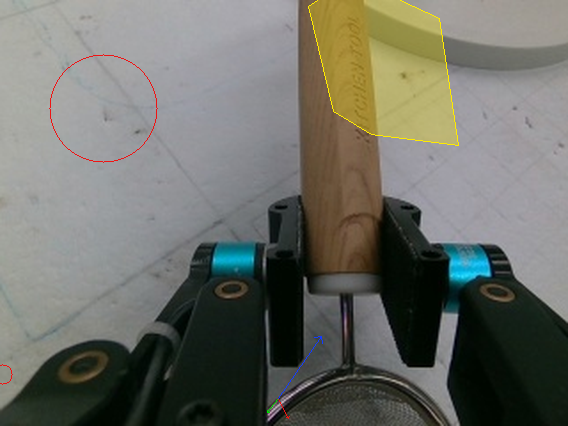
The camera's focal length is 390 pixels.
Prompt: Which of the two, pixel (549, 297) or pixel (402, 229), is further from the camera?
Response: Farther: pixel (549, 297)

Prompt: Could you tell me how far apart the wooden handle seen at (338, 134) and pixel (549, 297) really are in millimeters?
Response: Somewhere around 106 millimetres.

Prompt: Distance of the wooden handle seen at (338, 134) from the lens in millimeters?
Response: It's about 85 millimetres away.

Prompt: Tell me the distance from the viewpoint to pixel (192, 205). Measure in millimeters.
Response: Close to 135 millimetres.

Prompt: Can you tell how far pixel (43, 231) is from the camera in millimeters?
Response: About 127 millimetres.

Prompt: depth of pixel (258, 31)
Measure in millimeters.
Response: Roughly 176 millimetres from the viewpoint.

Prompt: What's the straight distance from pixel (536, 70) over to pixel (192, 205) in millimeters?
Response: Estimated: 177 millimetres.

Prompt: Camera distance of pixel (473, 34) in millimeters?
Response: Roughly 171 millimetres from the viewpoint.

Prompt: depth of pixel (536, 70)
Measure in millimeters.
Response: I'd say 183 millimetres.

